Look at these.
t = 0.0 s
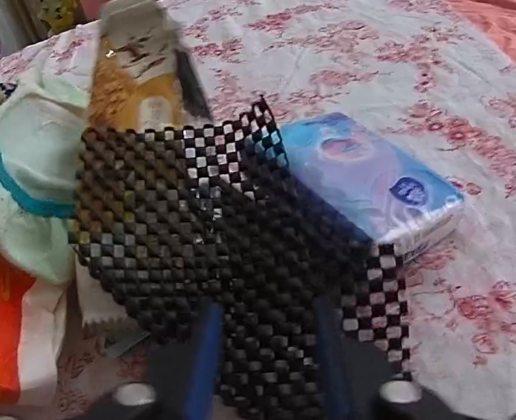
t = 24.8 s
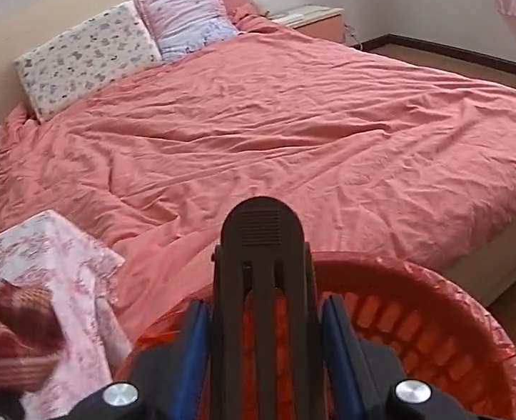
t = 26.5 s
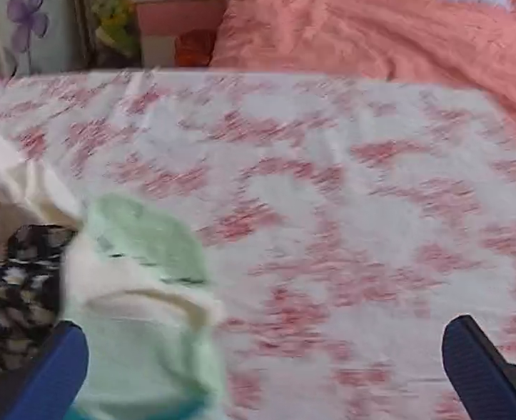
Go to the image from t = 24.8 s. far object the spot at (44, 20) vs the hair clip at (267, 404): the spot at (44, 20)
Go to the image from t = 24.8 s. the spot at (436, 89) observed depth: 110.6 centimeters
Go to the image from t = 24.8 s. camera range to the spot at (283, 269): 12.5 centimeters
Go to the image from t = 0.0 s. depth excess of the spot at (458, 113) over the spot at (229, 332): 8.1 centimeters
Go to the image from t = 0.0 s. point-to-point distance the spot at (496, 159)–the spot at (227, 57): 18.4 centimeters
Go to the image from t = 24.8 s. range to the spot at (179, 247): 80.9 centimeters
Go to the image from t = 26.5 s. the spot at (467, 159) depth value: 29.8 centimeters
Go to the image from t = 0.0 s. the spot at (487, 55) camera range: 23.2 centimeters
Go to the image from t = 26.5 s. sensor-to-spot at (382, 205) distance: 25.7 centimeters
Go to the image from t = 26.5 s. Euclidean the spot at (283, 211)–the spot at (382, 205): 6.1 centimeters
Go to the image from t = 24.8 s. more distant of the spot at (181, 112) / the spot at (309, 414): the spot at (181, 112)
